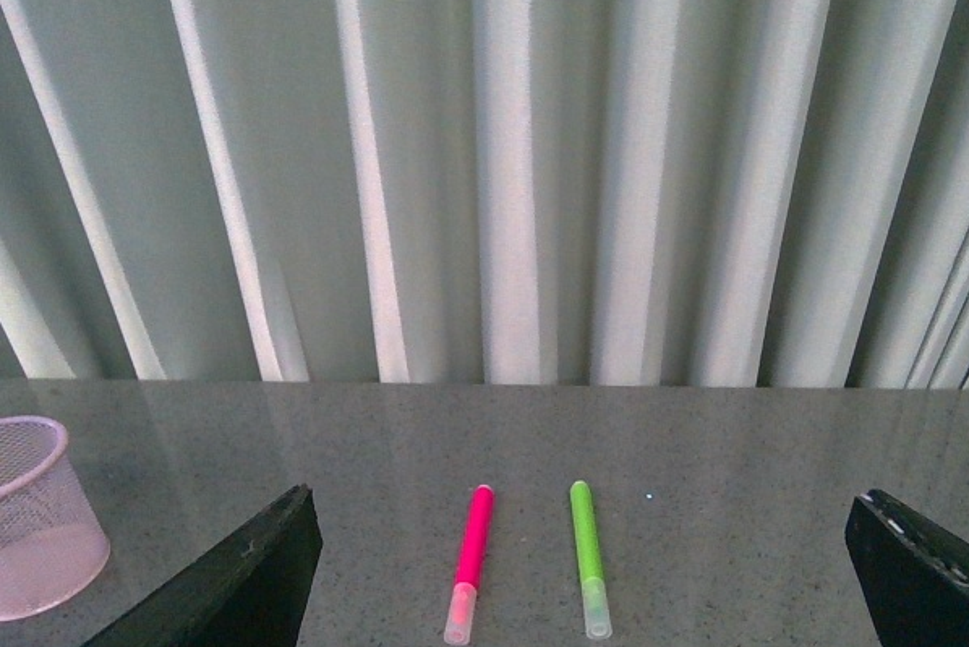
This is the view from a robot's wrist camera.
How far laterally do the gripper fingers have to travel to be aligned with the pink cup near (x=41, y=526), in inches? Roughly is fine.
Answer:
left 12 in
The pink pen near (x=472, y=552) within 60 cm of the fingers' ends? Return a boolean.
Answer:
true
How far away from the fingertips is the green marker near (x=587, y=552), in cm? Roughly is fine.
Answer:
roughly 36 cm
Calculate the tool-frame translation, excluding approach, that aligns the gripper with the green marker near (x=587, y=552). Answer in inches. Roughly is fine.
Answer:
right 1 in / down 10 in
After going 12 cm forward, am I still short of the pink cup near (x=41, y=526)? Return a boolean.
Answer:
true
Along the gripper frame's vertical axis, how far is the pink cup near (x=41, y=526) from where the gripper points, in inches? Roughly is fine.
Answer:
down 8 in
